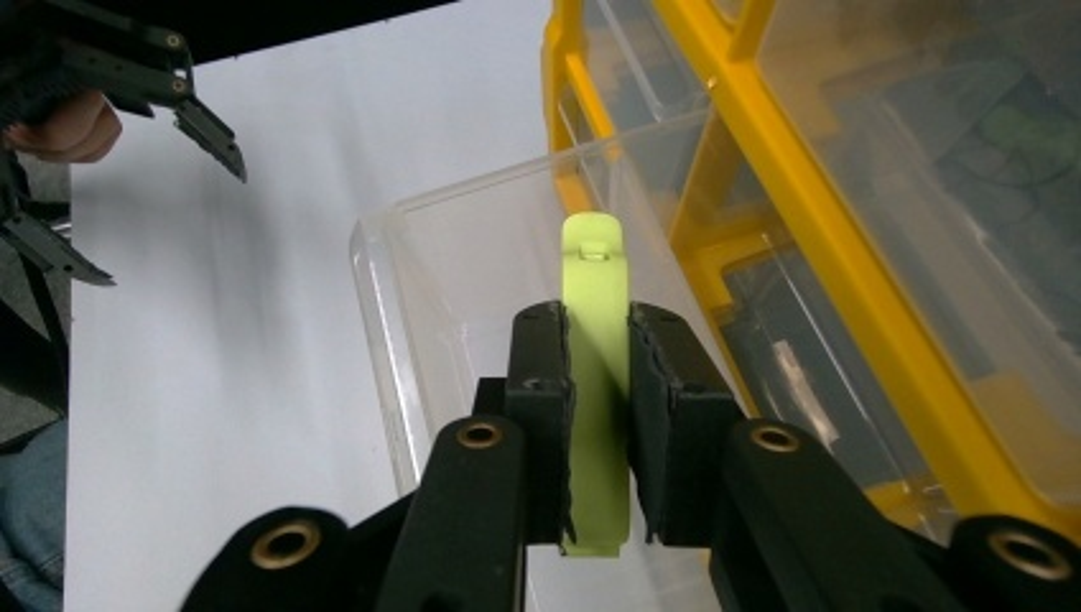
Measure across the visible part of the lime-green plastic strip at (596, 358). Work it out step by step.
Physical size ≈ 5.9 cm
Opposite edges: (596, 212), (596, 554)
Size in the image = 554 - 212 = 342 px
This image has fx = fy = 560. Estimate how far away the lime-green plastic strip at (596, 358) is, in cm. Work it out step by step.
Distance from the camera = focal length * physical size / size in the image = 560 * 5.9 / 342 = 9.7 cm
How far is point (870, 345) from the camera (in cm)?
11.6
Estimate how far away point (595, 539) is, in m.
0.085
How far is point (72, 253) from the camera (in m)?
0.245
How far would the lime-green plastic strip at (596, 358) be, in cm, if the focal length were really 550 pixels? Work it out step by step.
Distance from the camera = focal length * physical size / size in the image = 550 * 5.9 / 342 = 9.5 cm
